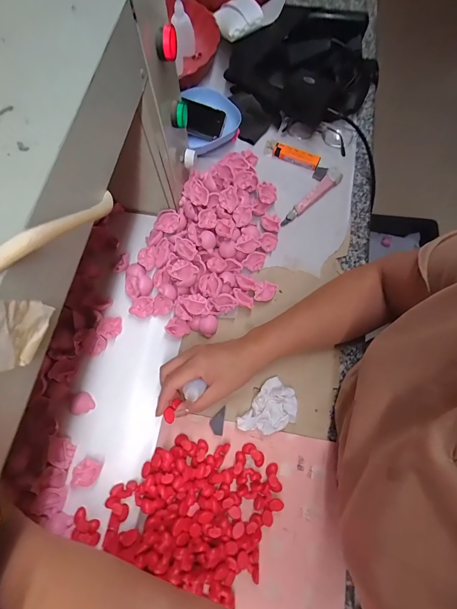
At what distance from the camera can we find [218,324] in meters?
0.428

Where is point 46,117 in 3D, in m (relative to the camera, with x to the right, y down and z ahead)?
(-0.116, -0.119, 0.189)

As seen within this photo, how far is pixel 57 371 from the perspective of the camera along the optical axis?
1.248ft

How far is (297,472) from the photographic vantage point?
372 millimetres

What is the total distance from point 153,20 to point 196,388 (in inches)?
14.36

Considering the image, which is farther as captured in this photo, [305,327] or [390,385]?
[305,327]

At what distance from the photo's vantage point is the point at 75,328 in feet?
1.286

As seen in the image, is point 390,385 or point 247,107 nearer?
point 390,385

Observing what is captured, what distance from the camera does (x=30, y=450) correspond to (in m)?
0.354

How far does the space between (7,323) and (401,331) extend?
0.308 m

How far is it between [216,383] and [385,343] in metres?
0.187

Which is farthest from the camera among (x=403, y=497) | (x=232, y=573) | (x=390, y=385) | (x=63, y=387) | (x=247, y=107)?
(x=247, y=107)

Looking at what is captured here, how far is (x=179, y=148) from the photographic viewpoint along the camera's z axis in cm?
42.9

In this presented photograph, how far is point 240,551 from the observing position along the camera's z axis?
33.8cm

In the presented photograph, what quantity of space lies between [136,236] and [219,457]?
1.083 ft

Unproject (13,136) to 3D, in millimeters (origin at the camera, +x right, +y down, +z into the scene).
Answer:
(-134, -105, 184)

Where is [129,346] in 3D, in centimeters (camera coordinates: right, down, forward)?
(-13.6, 5.8, 40.5)

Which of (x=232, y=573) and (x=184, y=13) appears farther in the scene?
(x=184, y=13)

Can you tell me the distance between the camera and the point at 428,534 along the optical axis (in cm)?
19.2

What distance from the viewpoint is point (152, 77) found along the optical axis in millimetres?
289

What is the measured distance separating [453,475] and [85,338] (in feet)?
1.301

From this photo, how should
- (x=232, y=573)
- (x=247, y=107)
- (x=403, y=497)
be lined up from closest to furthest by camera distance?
(x=403, y=497) → (x=232, y=573) → (x=247, y=107)

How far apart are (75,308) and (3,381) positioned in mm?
249
